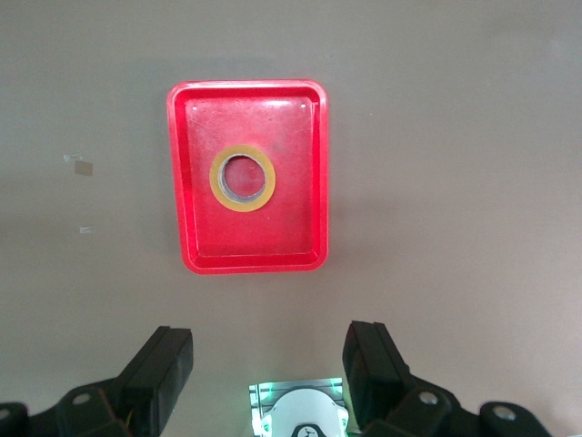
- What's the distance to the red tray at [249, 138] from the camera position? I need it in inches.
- 24.3in.
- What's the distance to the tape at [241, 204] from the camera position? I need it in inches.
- 23.6in.
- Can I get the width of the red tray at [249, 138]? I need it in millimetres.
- 263mm.
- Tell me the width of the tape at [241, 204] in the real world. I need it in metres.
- 0.110m.
